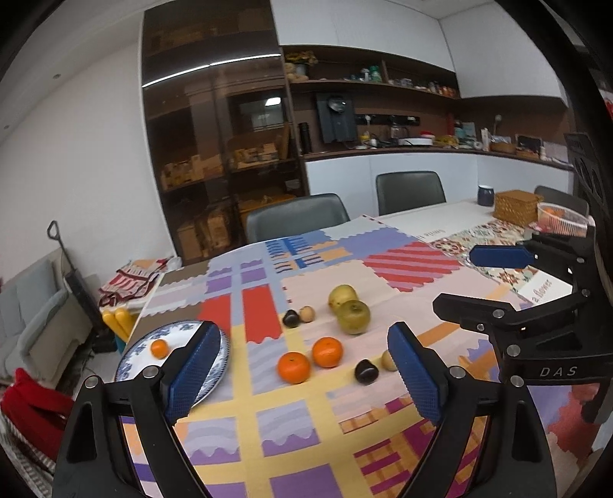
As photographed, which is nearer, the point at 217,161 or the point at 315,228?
the point at 315,228

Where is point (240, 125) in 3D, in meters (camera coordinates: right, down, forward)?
(-0.361, -0.775, 1.154)

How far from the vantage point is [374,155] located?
49.35 inches

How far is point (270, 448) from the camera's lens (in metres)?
0.19

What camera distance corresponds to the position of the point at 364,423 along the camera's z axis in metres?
0.20

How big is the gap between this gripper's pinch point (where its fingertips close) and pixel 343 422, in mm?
163

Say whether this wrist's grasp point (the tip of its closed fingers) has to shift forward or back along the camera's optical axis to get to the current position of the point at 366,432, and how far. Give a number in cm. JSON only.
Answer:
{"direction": "forward", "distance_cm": 5.9}

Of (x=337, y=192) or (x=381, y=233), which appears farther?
(x=337, y=192)

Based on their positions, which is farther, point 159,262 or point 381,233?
point 159,262

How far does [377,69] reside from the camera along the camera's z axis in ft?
4.10

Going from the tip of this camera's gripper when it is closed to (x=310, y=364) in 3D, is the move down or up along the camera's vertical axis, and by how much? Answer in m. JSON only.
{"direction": "down", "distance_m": 0.093}

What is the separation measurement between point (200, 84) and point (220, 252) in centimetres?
105.4

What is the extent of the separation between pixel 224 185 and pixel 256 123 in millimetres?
418

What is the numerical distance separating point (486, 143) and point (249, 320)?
7.217 ft

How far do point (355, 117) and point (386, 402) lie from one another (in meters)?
1.81

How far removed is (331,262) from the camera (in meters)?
0.56

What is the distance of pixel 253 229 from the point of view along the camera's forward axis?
0.78 metres

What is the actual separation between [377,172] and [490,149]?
1239 millimetres

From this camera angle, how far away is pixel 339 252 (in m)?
0.60

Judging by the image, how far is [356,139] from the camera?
1526mm

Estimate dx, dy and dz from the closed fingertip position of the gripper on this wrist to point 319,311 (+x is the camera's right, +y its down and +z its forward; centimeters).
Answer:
(2.6, 5.2, 26.6)

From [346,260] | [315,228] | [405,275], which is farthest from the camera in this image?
[315,228]

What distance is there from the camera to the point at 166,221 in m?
1.17

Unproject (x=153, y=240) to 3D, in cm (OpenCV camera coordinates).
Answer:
(-110.5, -14.8, 146.8)

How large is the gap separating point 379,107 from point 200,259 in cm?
177.4

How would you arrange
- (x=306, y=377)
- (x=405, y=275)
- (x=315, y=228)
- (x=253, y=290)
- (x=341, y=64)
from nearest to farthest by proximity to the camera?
1. (x=306, y=377)
2. (x=405, y=275)
3. (x=253, y=290)
4. (x=315, y=228)
5. (x=341, y=64)

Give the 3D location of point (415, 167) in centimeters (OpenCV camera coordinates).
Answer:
(73.5, -61.3, 134.9)
